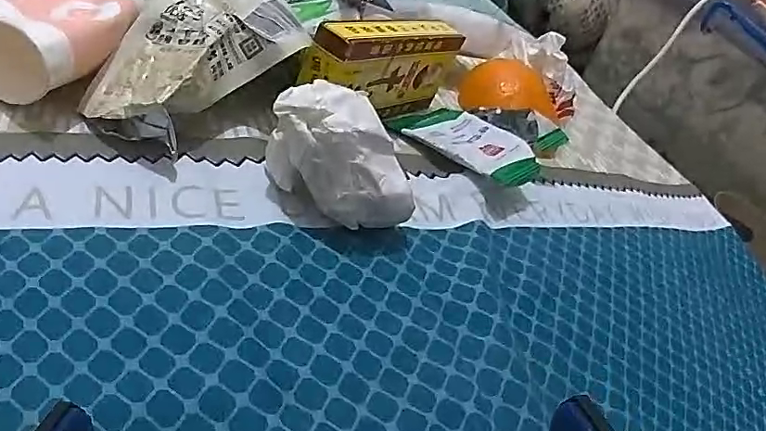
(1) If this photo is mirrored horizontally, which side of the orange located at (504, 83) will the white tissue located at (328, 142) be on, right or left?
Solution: Right
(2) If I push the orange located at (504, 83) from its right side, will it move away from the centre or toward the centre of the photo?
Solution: Toward the centre
